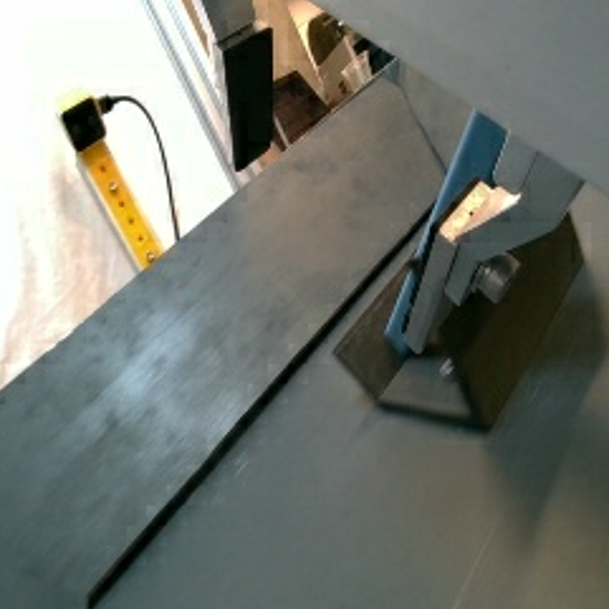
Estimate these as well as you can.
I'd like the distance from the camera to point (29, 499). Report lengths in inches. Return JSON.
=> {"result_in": 13.3}
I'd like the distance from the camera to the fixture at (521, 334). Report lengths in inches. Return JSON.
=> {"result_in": 8.2}
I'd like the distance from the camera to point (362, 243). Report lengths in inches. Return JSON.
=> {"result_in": 18.5}
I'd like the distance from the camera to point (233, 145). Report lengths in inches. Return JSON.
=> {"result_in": 6.4}
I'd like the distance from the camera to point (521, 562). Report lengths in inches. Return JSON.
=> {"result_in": 5.5}
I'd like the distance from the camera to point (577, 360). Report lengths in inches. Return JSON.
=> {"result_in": 7.5}
